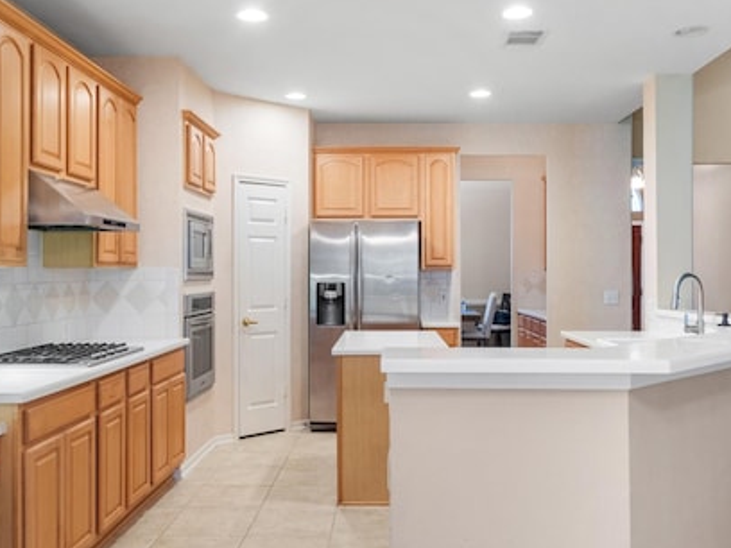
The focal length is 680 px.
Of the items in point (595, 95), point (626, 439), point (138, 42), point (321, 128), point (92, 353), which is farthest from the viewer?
point (321, 128)

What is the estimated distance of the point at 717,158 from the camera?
565 centimetres

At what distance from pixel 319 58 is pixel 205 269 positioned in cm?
165

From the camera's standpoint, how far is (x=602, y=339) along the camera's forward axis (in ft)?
13.0

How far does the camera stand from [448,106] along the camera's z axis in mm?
5751

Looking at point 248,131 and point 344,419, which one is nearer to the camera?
point 344,419

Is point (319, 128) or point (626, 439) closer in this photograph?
point (626, 439)

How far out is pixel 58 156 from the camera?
3270 mm

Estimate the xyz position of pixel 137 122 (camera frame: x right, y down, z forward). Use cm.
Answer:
(-146, -97, 438)

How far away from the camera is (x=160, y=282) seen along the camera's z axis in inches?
172

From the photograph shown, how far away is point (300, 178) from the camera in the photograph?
584 cm

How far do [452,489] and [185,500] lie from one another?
8.13 feet

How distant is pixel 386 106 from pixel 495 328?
439 cm

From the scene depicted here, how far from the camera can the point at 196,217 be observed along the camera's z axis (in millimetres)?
4682

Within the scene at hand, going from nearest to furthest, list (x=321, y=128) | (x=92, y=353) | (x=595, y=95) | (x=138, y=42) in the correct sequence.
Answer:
(x=92, y=353), (x=138, y=42), (x=595, y=95), (x=321, y=128)

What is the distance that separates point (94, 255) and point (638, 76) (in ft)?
12.6

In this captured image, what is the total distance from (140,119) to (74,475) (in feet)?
7.96

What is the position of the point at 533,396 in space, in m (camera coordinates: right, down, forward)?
(0.47, 0.35, 1.92)

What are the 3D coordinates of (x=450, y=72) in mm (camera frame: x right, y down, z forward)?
(597, -1412, 4764)

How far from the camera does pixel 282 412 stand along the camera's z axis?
567 centimetres

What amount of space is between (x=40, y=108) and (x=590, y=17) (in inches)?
112

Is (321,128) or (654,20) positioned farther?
(321,128)

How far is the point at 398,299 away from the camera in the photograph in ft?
18.6
